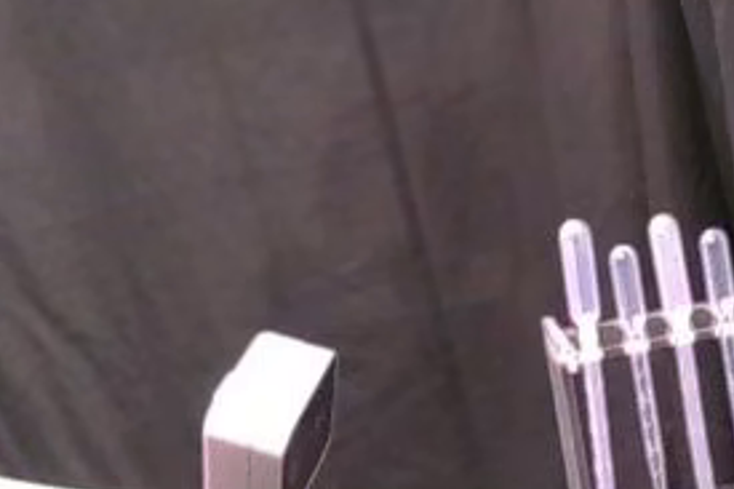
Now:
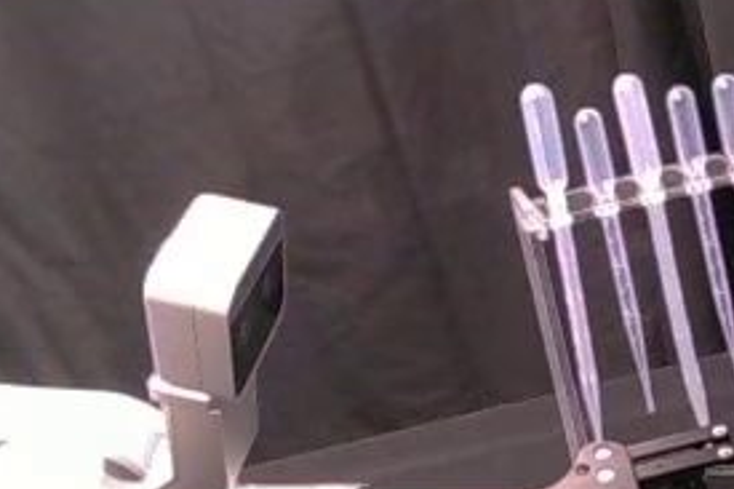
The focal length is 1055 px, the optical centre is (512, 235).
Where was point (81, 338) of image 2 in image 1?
[97, 415]
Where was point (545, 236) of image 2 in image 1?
[575, 369]
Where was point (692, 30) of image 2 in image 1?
[721, 156]
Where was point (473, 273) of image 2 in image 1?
[490, 378]
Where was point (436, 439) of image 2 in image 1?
out of view
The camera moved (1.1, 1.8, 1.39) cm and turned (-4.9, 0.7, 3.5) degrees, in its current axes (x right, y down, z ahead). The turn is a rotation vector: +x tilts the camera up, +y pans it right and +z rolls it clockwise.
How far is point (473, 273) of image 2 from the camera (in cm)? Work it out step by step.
Match in image 1: (490, 378)
Lens distortion: small
Without the rotation = (490, 378) rotated by (4.9, -0.7, -3.5) degrees = (483, 288)
Shift in y = 288 - 273 = 15 px
Pixels from centre = 288 - 235 = 53 px
Depth = (focal length * move down - pixels from centre * move ahead) / shift = (1055 * 1.8 - 53 * 1.39) / 15 = (1899 - 73.67) / 15 = 1825.33 / 15 = 121.7 cm
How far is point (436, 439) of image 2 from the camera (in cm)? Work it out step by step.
Match in image 1: out of view, so can't triangulate
Depth by eye ≈ 72.4 cm
